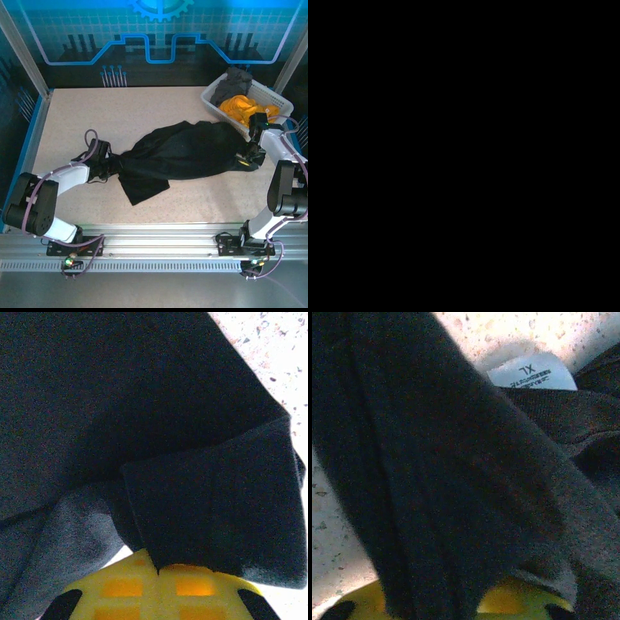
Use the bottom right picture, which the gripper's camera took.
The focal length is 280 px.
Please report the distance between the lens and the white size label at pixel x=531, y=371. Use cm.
Around 11.3 centimetres.
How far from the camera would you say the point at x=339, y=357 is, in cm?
The camera is 8.4 centimetres from the point at x=339, y=357.
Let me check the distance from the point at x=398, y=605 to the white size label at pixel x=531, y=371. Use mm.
About 95 millimetres apart.
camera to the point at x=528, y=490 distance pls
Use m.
0.083 metres from the camera.
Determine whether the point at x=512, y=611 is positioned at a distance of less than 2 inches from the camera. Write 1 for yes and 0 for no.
0
